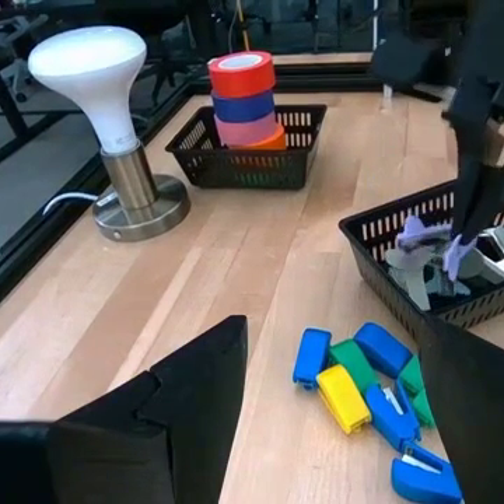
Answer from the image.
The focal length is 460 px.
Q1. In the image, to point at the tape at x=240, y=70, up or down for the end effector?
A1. up

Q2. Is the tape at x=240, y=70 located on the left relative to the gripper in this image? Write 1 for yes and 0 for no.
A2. 1

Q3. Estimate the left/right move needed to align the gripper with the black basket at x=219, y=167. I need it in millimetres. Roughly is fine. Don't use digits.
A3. eighty-seven millimetres to the left

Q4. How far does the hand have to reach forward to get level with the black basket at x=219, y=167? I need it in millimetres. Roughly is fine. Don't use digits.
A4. three hundred ninety-one millimetres

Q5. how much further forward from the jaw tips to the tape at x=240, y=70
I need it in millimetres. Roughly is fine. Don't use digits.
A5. three hundred sixty-six millimetres

